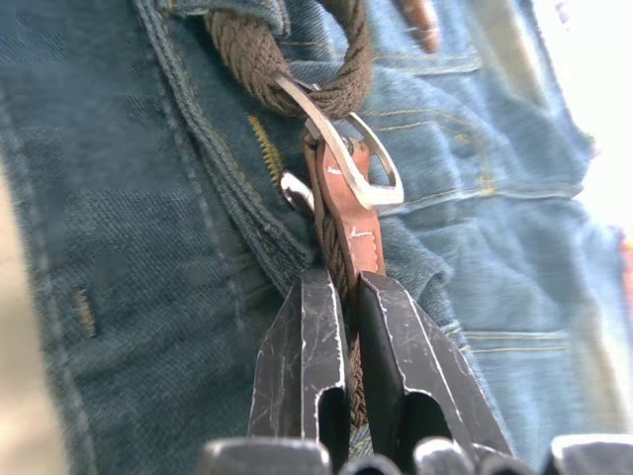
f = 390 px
Out of pixel (392, 194) and pixel (86, 340), closest to the camera is pixel (86, 340).
As for pixel (22, 323) and pixel (351, 258), the farther away is pixel (351, 258).
distance from pixel (351, 258) to pixel (392, 194) is roughly 1 in
